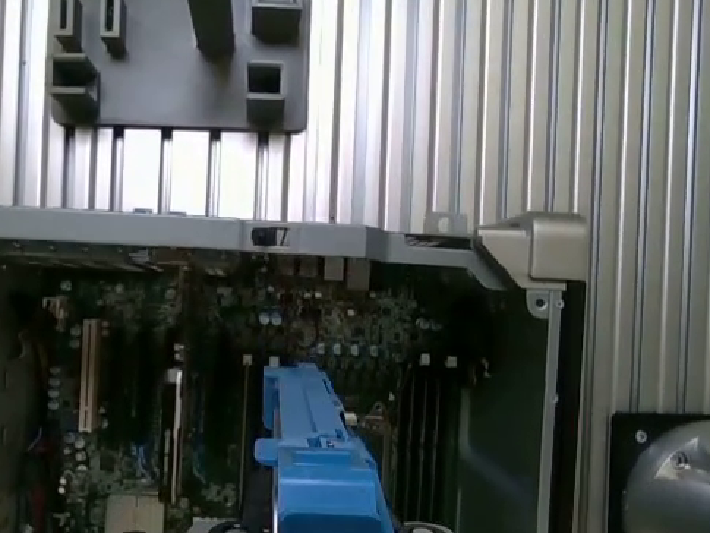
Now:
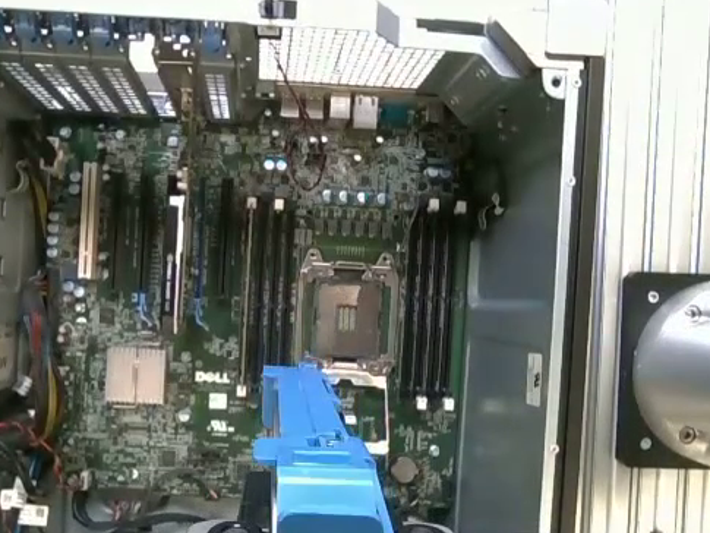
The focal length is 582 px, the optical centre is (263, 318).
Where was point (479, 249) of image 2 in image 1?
[469, 401]
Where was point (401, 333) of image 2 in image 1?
[394, 479]
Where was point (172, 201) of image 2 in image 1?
[170, 374]
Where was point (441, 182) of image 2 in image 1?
[432, 333]
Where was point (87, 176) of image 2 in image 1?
[86, 333]
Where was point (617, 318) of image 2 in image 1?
[605, 454]
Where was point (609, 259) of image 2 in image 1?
[597, 401]
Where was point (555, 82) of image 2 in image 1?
[539, 302]
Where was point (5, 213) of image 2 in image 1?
[7, 383]
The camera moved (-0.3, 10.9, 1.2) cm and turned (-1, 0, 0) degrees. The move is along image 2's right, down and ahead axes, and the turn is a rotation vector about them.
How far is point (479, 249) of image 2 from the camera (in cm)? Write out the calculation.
In image 1: (469, 401)
Lens distortion: small
With the camera's turn undone = (469, 401) rotated by (1, 0, 0) degrees = (469, 391)
Disparity in y = 391 - 249 = 142 px
Pixels from centre = 391 - 318 = 73 px
Depth = (focal length * move down - pixels from centre * move ahead) / disparity = (582 * 10.9 - 73 * 1.2) / 142 = (6343.8 - 87.6) / 142 = 6256.2 / 142 = 44.1 cm
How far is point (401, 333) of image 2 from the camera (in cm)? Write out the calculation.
In image 1: (394, 479)
Lens distortion: small
With the camera's turn undone = (394, 479) rotated by (1, 0, 0) degrees = (393, 468)
Disparity in y = 468 - 333 = 135 px
Pixels from centre = 468 - 318 = 150 px
Depth = (focal length * move down - pixels from centre * move ahead) / disparity = (582 * 10.9 - 150 * 1.2) / 135 = (6343.8 - 180) / 135 = 6163.8 / 135 = 45.7 cm
